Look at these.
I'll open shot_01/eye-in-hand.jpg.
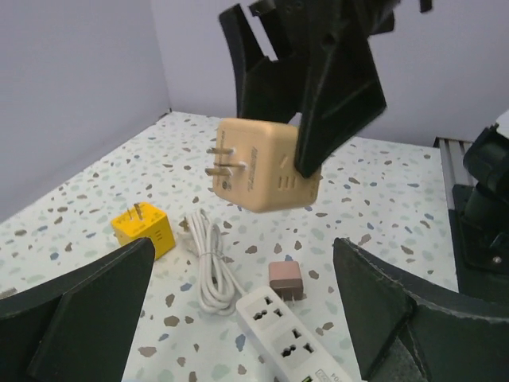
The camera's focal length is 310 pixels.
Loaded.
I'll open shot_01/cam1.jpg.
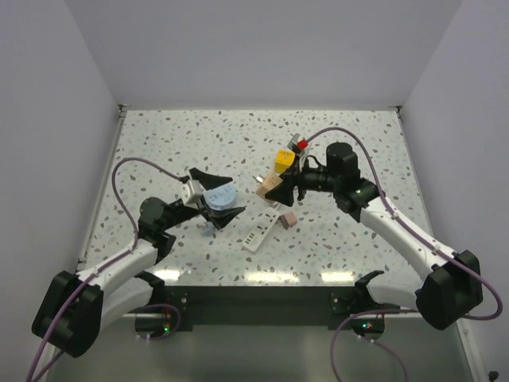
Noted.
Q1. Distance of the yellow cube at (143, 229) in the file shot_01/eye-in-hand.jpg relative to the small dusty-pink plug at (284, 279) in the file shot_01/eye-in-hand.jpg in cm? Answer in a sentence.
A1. The estimated distance from the yellow cube at (143, 229) in the file shot_01/eye-in-hand.jpg to the small dusty-pink plug at (284, 279) in the file shot_01/eye-in-hand.jpg is 19.8 centimetres.

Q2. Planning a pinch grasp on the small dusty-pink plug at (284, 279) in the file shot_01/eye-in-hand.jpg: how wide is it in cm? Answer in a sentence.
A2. The small dusty-pink plug at (284, 279) in the file shot_01/eye-in-hand.jpg is approximately 4.1 centimetres in width.

